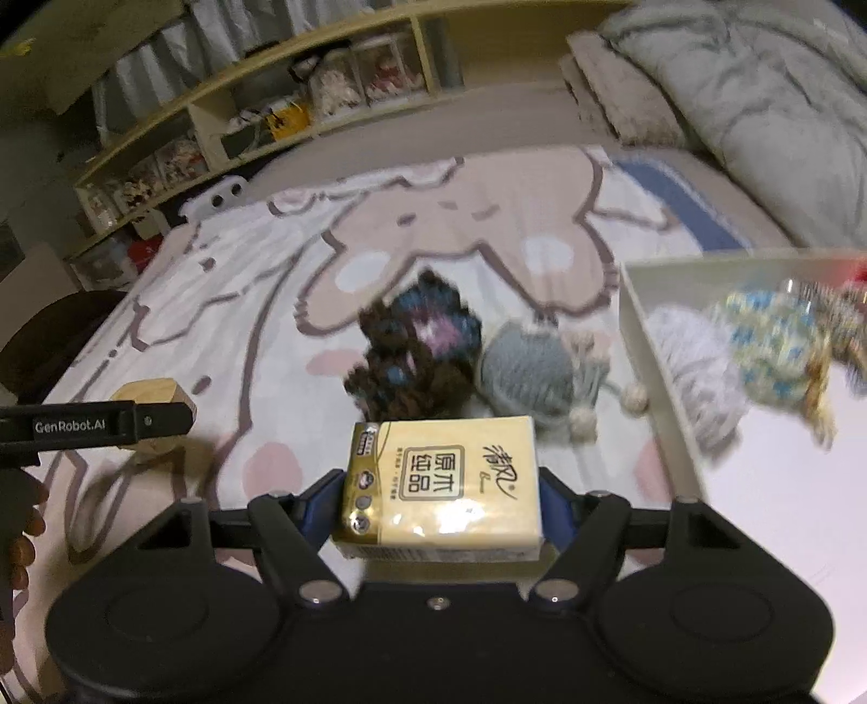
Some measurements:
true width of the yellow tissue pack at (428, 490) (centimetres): 6.0
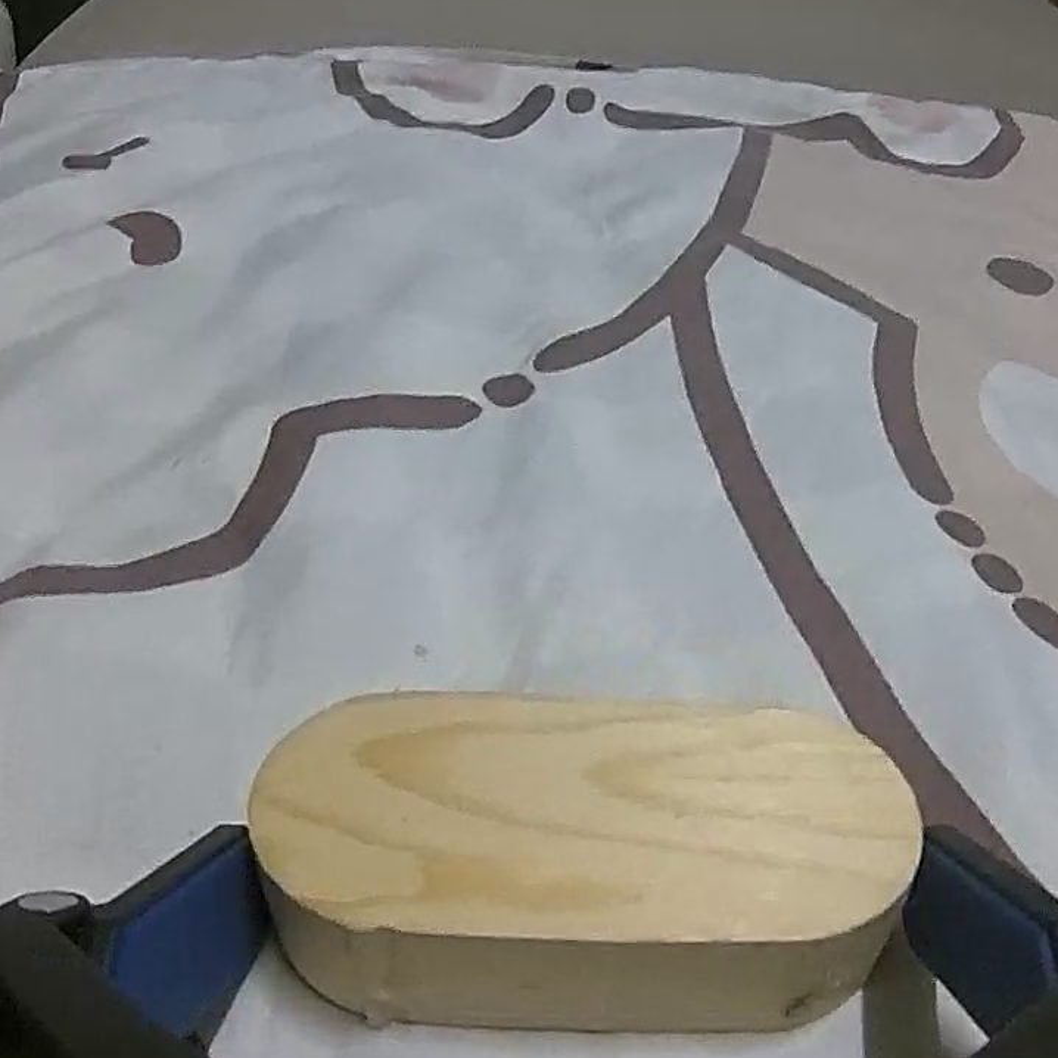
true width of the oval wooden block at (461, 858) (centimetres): 4.5
